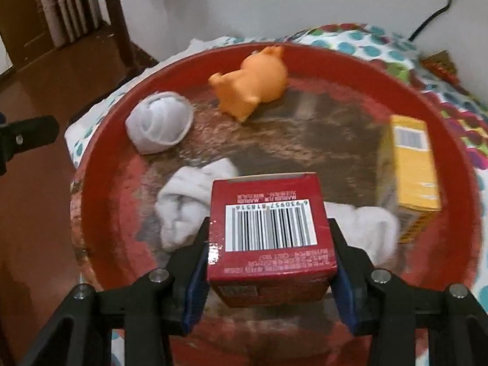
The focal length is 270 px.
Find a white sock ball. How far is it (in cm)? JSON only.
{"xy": [159, 120], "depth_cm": 22.7}
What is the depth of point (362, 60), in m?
0.297
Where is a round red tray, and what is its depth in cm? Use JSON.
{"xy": [98, 155], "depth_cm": 20.2}
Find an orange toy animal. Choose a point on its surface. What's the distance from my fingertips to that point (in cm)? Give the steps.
Where the fingertips would meet: at (273, 219), depth: about 12.9 cm
Orange toy animal: at (249, 81), depth: about 27.1 cm
Ahead = object depth - fingertip depth = 27.1 - 12.9 = 14.2 cm
Right of the fingertips: about -2.3 cm
Down from the fingertips: about -10.3 cm
Distance = sqrt(ahead^2 + right^2 + down^2) = sqrt(14.2^2 + (-2.3)^2 + (-10.3)^2) = 17.7 cm
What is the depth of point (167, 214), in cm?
17.7
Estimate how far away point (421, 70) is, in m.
0.374
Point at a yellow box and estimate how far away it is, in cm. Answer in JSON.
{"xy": [412, 168], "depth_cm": 17.3}
